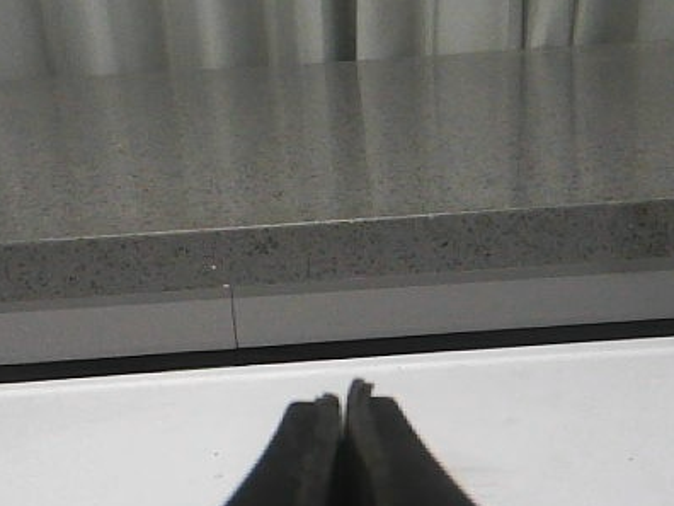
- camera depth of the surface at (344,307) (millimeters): 540
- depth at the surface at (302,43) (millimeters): 1096
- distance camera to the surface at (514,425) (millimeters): 463
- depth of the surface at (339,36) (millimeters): 1101
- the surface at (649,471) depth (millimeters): 419
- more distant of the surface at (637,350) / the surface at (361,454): surface at (637,350)
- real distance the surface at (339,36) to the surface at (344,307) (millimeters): 646
